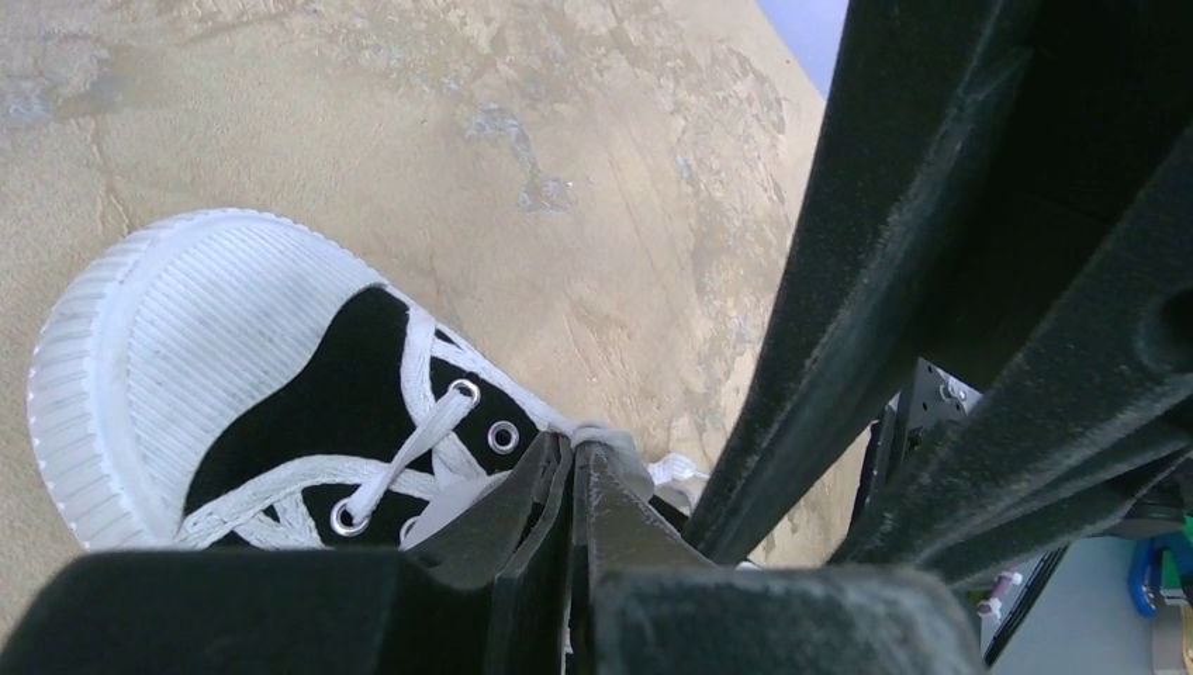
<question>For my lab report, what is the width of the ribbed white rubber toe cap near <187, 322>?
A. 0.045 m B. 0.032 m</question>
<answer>A</answer>
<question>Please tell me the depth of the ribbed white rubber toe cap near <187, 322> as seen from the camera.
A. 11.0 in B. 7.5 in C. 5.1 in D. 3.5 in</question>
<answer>C</answer>
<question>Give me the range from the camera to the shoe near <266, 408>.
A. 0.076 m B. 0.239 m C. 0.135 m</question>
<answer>C</answer>
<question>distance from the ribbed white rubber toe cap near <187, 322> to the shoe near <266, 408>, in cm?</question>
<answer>2.4 cm.</answer>
